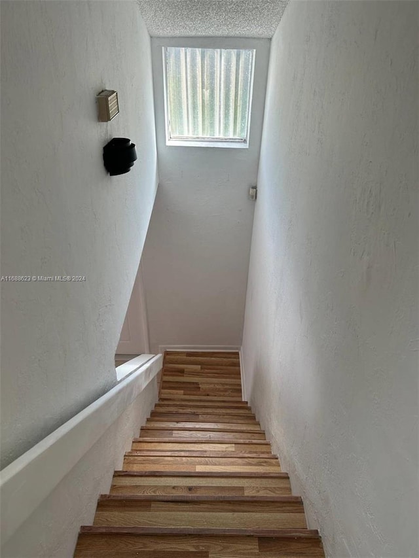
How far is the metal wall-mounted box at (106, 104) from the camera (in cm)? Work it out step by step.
Opposite edges: (107, 89), (107, 122)
Real size: about 14.2 cm
Apparent size = 122 - 89 = 33 px
Focal length: about 370 px
Depth = focal length * real size / apparent size = 370 * 14.2 / 33 = 159.2 cm
